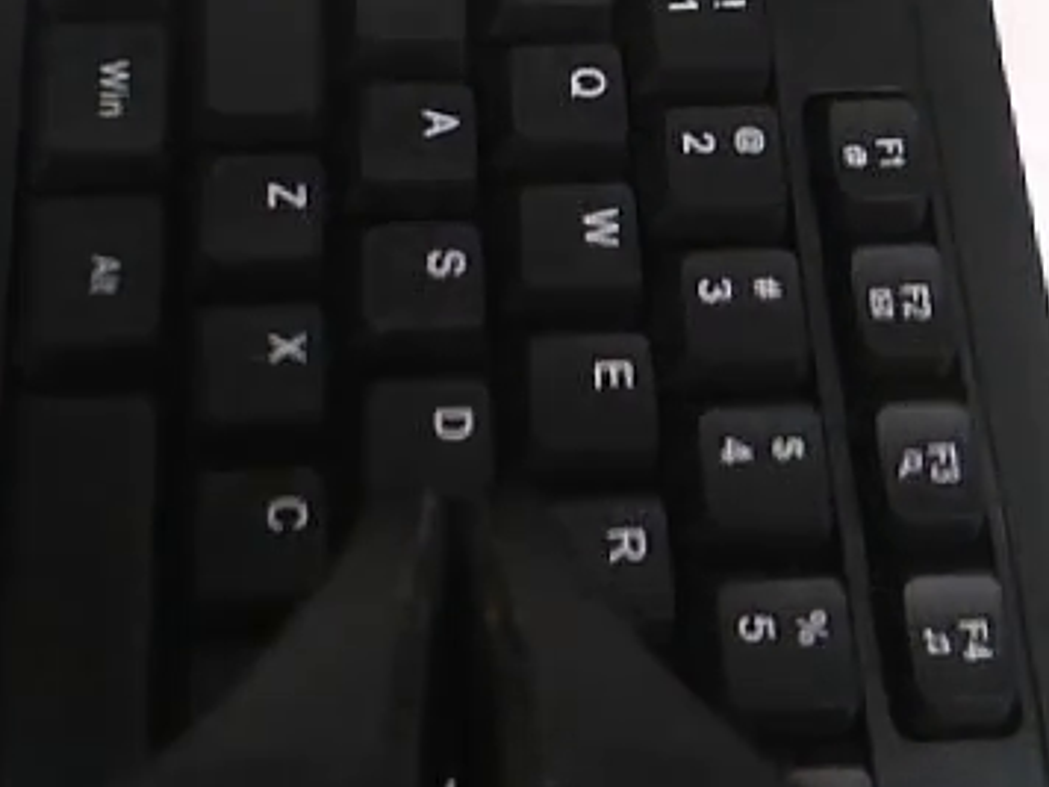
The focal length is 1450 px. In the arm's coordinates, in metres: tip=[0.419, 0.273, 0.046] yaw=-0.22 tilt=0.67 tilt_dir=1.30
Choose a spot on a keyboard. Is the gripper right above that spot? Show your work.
Keyboard: pixel (340, 169)
Spot straight below the gripper: (417, 686)
Gap right in the image ≈ -0.011 m
Gap up in the image ≈ 0.060 m
Image right, in the arm's axes = (cos(yaw), sin(yaw)) = (cos(-0.22), sin(-0.22)) = (0.976, -0.218)
Image up, in the arm's axes = (-sin(yaw), cos(yaw)) = (0.218, 0.976)
Move = gap right × image right + gap up × image up = -0.011 × (0.976, -0.218) + 0.060 × (0.218, 0.976) = (0.002, 0.061) m
Target = tip + move = (0.419, 0.273) + (0.002, 0.061) = (0.421, 0.334) m
Distance to move = √(0.002² + 0.061²) = 0.061 m
Lined up (within 0.02 m)? 0.061 ≥ 0.02, so no
